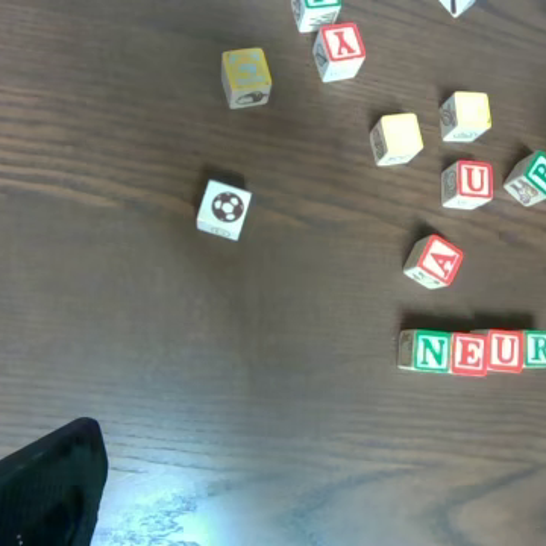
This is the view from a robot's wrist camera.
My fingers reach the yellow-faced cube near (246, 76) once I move 0.062 m left, 0.044 m up and 0.309 m forward.
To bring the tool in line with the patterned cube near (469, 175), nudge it right.
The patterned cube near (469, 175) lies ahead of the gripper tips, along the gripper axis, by 0.312 m.
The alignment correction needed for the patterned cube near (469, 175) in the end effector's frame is 0.107 m right and 0.029 m down.
